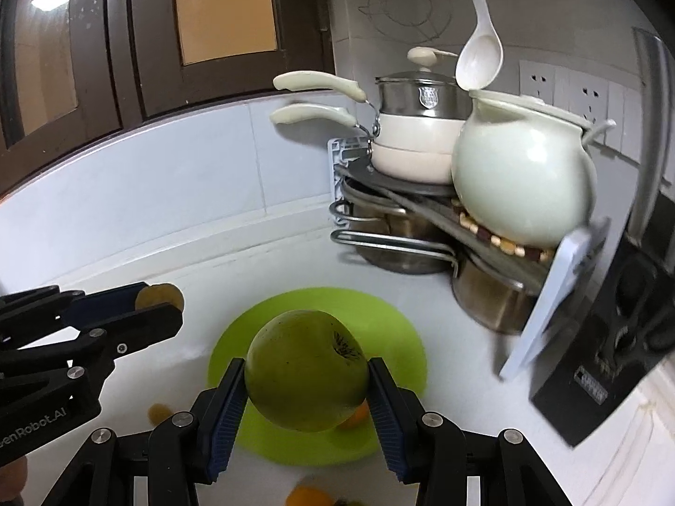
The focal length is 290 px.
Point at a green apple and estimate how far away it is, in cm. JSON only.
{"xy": [306, 368], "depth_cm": 9.0}
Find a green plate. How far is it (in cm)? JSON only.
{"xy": [381, 331], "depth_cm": 30.8}
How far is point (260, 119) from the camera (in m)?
0.399
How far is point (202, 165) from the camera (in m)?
0.410
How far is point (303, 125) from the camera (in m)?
0.428
